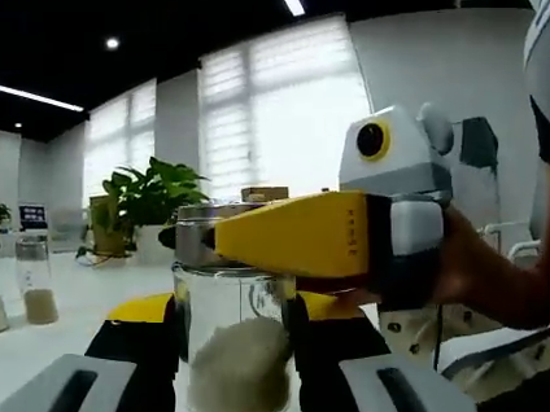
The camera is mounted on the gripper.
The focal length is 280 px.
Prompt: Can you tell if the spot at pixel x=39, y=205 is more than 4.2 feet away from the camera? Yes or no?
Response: yes

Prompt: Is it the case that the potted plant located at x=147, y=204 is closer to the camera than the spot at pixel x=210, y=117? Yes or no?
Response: yes

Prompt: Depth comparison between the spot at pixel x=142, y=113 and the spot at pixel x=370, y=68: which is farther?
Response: spot at pixel x=142, y=113

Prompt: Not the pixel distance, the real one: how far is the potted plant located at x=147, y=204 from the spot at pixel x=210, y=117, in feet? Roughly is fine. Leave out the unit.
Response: 7

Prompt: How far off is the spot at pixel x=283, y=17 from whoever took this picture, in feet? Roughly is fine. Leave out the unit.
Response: 8

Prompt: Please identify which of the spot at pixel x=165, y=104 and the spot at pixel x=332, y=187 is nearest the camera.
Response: spot at pixel x=332, y=187

